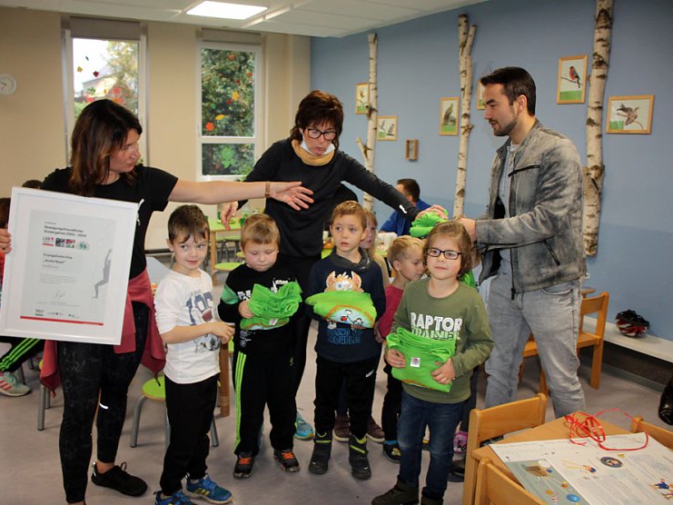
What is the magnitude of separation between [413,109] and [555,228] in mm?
4457

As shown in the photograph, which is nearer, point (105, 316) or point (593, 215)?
point (105, 316)

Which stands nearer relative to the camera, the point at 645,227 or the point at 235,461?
the point at 235,461

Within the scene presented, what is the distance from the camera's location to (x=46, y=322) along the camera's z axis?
198 centimetres

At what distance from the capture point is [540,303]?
8.25 ft

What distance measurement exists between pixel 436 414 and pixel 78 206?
1556 millimetres

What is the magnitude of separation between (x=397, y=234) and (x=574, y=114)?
5.63ft

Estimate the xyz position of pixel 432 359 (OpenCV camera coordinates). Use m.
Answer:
(0.35, 0.39, 2.17)

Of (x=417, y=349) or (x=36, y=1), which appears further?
(x=36, y=1)

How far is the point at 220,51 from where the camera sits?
8081 mm

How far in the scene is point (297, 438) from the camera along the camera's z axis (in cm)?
318

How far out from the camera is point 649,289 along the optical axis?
4.35 metres

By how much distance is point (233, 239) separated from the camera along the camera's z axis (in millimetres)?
7482

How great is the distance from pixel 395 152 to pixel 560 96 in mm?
2405

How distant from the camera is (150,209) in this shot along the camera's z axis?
223 centimetres

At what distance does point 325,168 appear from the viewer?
9.16 feet

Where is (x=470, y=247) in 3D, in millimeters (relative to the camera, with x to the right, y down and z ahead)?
(534, -20, 2350)

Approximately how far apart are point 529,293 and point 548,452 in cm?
100

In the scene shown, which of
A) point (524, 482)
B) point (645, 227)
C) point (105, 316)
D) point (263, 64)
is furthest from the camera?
point (263, 64)

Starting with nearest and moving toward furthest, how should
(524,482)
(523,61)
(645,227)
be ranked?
(524,482) < (645,227) < (523,61)

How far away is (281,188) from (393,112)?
465 cm

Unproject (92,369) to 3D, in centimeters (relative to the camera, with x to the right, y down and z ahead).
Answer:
(-89, 42, 211)

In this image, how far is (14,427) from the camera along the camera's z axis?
10.7 ft
